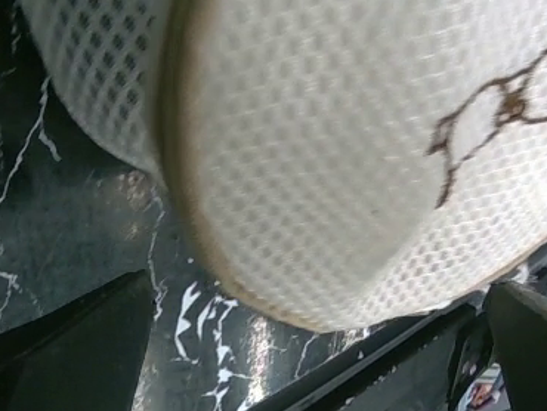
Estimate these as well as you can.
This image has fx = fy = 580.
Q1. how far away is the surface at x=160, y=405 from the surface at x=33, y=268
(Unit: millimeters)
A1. 91 millimeters or so.

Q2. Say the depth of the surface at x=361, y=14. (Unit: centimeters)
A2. About 9.9 centimeters.

